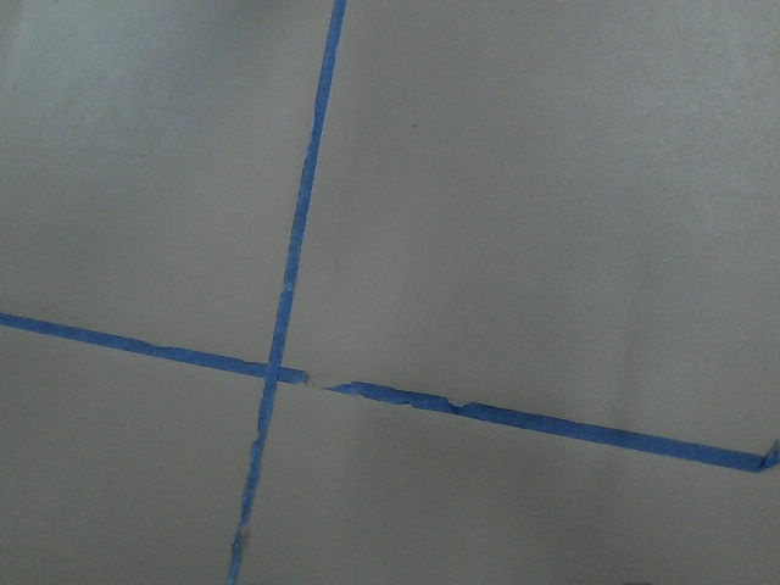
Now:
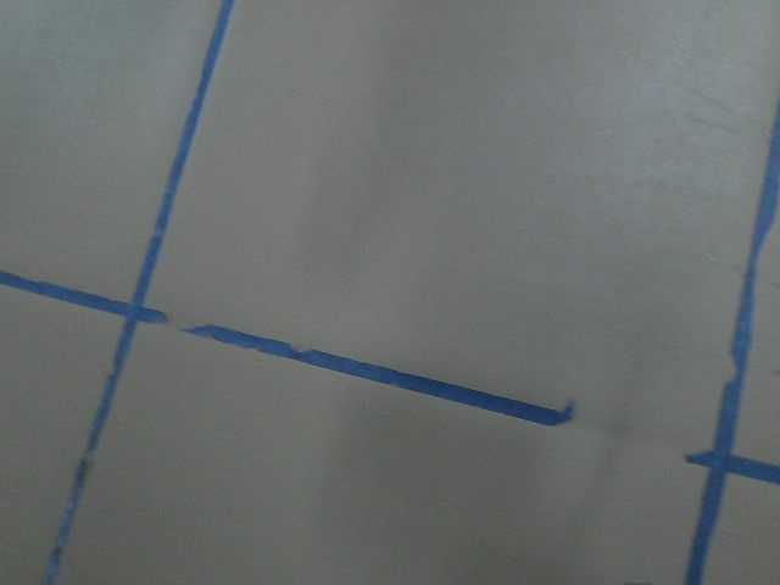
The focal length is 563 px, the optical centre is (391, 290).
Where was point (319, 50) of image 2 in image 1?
[441, 79]
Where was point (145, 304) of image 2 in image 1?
[283, 363]
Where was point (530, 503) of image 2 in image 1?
[743, 559]
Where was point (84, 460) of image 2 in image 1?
[239, 532]
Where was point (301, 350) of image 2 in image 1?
[460, 403]
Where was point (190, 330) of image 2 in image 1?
[335, 389]
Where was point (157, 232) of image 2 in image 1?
[287, 287]
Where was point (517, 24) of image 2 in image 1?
[662, 30]
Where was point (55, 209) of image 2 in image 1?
[175, 270]
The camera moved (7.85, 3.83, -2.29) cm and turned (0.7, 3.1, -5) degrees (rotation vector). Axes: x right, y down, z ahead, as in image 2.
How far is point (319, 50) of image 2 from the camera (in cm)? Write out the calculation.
Match in image 1: (441, 79)
Lens distortion: small
Corrected for the turn = (441, 79) rotated by (-0.7, -3.1, 5) degrees = (428, 91)
Disparity in x = 428 - 319 = 109 px
Pixels from centre = 428 - 391 = 37 px
Depth = (focal length * move right - pixels from centre * move ahead) / disparity = (563 * 7.85 - 37 * (-2.29)) / 109 = (4419.55 - (-84.73)) / 109 = 4504.28 / 109 = 41.3 cm
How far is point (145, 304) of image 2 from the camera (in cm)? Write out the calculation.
Match in image 1: (283, 363)
Lens distortion: small
Corrected for the turn = (283, 363) rotated by (-0.7, -3.1, 5) degrees = (245, 360)
Disparity in x = 245 - 145 = 100 px
Pixels from centre = 245 - 391 = -146 px
Depth = (focal length * move right - pixels from centre * move ahead) / disparity = (563 * 7.85 - (-146) * (-2.29)) / 100 = (4419.55 - 334.34) / 100 = 4085.21 / 100 = 40.9 cm
